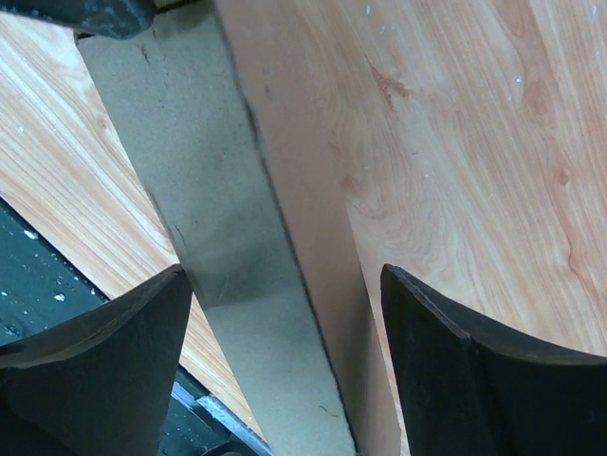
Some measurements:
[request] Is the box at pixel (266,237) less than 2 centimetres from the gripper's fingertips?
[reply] Nope.
